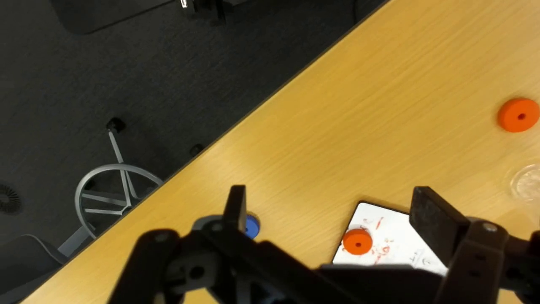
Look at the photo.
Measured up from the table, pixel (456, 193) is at 0.0 cm.
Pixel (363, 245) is 1.7 cm above the table.
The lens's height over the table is 34.9 cm.
